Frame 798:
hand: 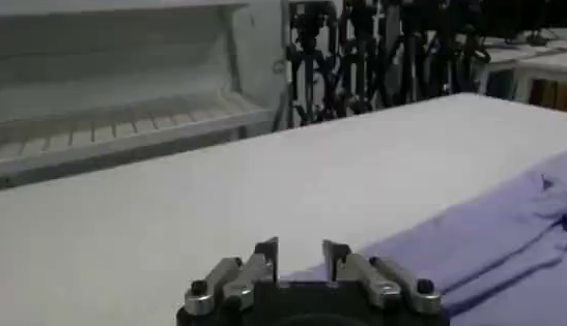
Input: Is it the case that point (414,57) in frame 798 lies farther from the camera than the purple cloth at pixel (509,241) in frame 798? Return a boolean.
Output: true
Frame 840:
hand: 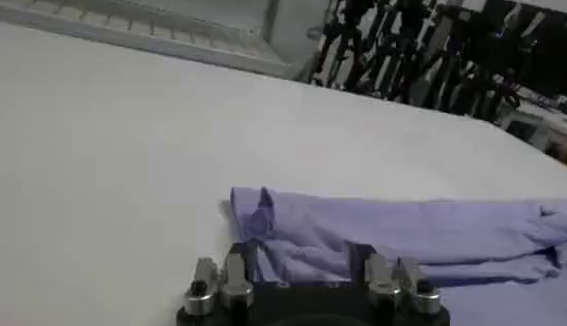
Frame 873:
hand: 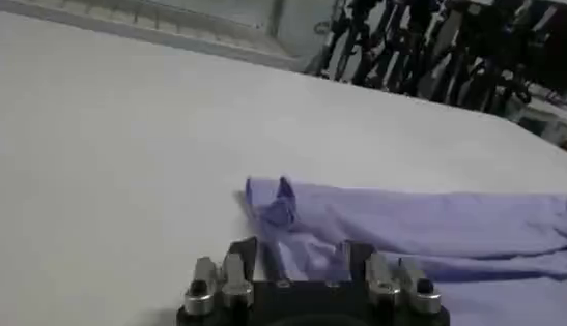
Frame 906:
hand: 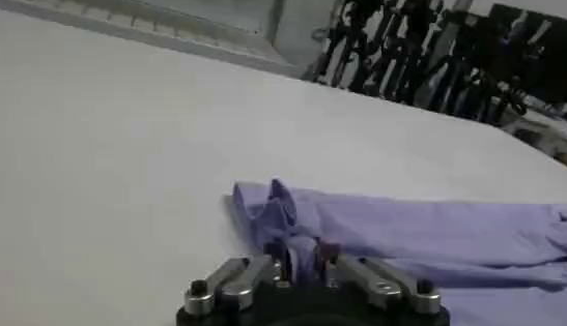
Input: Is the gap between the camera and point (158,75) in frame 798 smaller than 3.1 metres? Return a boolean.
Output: true
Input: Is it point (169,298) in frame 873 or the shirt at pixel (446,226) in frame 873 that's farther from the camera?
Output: the shirt at pixel (446,226) in frame 873
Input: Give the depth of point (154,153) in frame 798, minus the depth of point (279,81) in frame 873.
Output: 0.72 metres
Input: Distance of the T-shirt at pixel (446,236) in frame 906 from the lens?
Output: 0.30 metres
